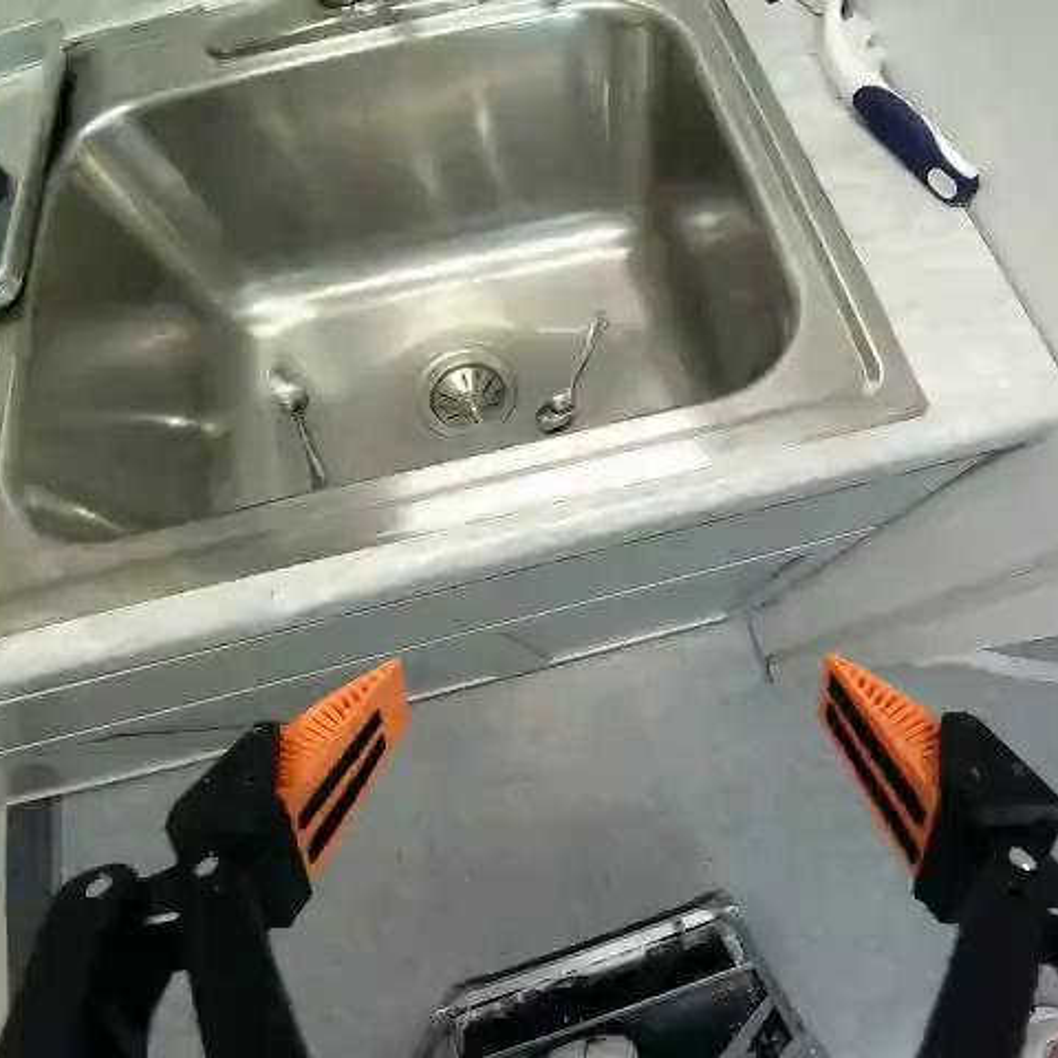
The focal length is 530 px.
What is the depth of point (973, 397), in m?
0.33
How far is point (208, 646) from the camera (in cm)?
31.3
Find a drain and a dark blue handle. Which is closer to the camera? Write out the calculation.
Drain: pixel (468, 384), depth: about 58.2 cm
Dark blue handle: pixel (884, 111), depth: about 37.1 cm
Compare the depths: 37.1 < 58.2
Closer: dark blue handle
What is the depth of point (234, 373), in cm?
54.0
